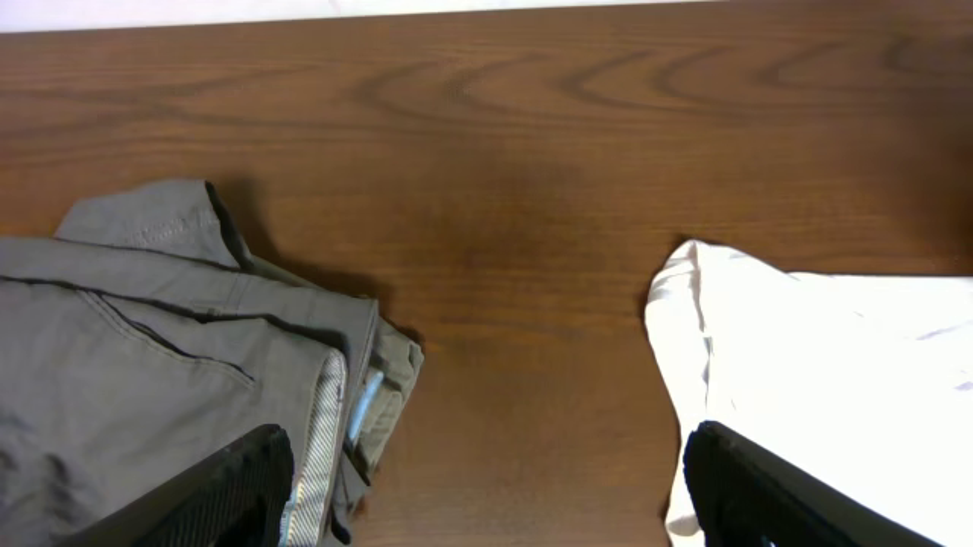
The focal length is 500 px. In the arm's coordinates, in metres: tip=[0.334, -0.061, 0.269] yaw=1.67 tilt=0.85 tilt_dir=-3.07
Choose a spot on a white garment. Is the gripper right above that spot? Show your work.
White garment: at (815, 359)
Spot straight below the gripper: (473, 468)
Error right in the picture ≈ 0.264 m
Error up in the picture ≈ 0.081 m
Picture right, in the arm's axes = (cos(yaw), sin(yaw)) = (cos(1.67), sin(1.67)) = (-0.099, 0.995)
Picture up, in the arm's axes = (-sin(yaw), cos(yaw)) = (-0.995, -0.099)
Move = error right × picture right + error up × picture up = 0.264 × (-0.099, 0.995) + 0.081 × (-0.995, -0.099) = (-0.107, 0.255) m
Target = tip + move = (0.334, -0.061) + (-0.107, 0.255) = (0.227, 0.194) m
Distance to move = √((-0.107)² + 0.255²) = 0.277 m
Lined up (within 0.02 m)? 0.277 ≥ 0.02, so no
